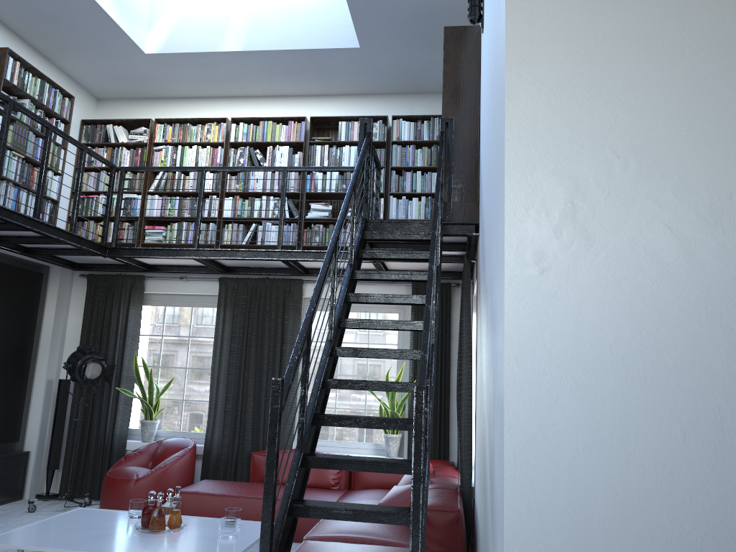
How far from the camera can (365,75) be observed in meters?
6.76

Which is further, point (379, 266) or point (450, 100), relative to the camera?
point (379, 266)

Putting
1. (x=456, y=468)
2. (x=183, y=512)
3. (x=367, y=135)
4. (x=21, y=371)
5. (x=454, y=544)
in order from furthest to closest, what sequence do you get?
1. (x=21, y=371)
2. (x=456, y=468)
3. (x=183, y=512)
4. (x=367, y=135)
5. (x=454, y=544)

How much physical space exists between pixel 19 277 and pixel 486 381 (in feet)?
17.6

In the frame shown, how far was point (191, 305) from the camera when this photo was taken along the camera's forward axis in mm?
7124

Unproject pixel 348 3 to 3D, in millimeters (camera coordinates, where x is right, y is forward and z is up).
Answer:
(-164, 5478, 2127)

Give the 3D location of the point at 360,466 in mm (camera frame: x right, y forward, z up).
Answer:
(-34, 2874, -973)

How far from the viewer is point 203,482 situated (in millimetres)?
5892

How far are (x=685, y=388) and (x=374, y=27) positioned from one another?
4.74 m

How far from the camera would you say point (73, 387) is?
6918 millimetres

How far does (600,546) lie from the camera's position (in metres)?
1.83

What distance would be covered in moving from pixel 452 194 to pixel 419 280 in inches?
33.7

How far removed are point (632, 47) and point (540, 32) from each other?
304 mm

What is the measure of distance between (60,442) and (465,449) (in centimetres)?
446

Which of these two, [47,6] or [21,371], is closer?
[47,6]

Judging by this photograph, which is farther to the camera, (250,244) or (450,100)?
(250,244)

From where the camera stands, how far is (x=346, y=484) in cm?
606

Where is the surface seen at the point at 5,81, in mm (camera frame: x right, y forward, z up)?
(-3275, 5752, 1525)

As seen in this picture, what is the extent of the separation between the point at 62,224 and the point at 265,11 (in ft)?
10.6

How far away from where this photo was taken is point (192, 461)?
240 inches

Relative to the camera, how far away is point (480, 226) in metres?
4.42

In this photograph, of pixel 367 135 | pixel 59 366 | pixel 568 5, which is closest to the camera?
pixel 568 5

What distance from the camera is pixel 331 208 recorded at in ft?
22.2
